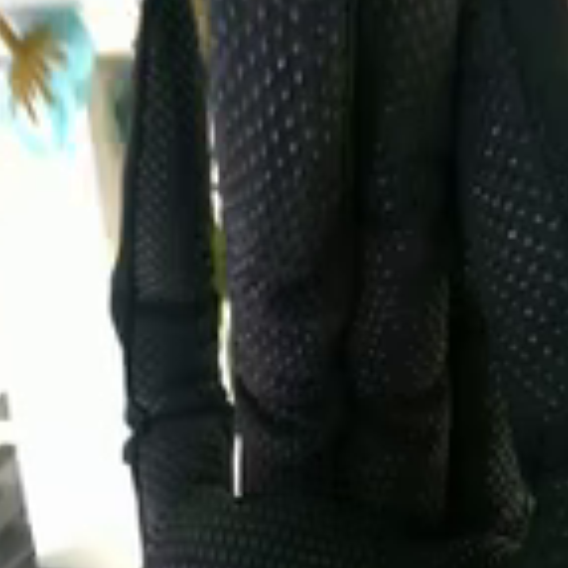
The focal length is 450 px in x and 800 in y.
The light blue flower at pixel (x=53, y=69) sits 0.16 m from the camera.
Point (x=9, y=29) sits 0.16 m from the camera.
Point (x=45, y=478) sits 2.85 m from the camera.
Point (x=65, y=355) sits 2.69 m from the camera.
Point (x=37, y=502) sits 2.90 m from the camera.
Measured in 3D, the distance from point (x=65, y=355) to the light blue flower at pixel (x=53, y=69) is 2.80 m.
